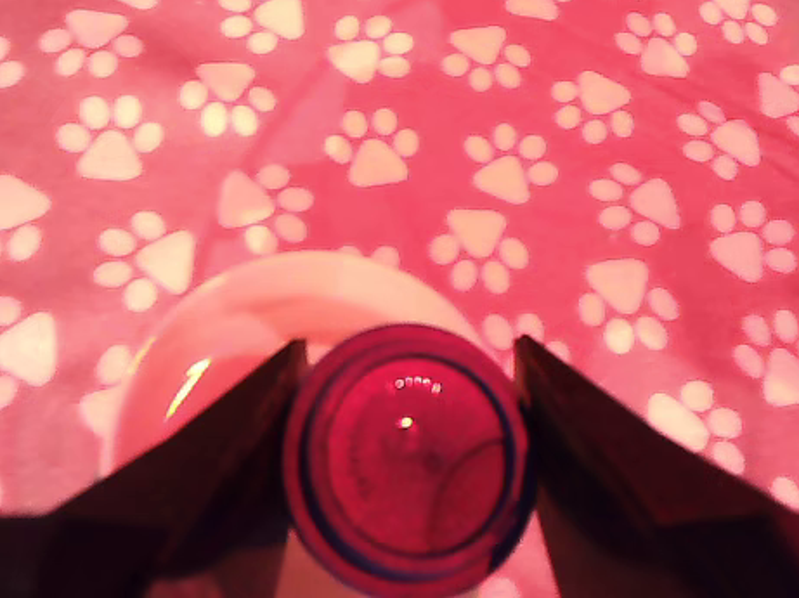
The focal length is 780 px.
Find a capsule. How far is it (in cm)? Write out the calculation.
Location: (406, 458)
Endpoints: (281, 461), (529, 461)
Span in the image = 529 − 281 = 248 px
Actual span ≈ 3.3 cm
Distance = focal length × actual span ÷ span in the image = 780 × 3.3 ÷ 248 = 10.4 cm
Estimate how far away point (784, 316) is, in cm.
26.9
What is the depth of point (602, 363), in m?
0.253
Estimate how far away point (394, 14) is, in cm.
30.5
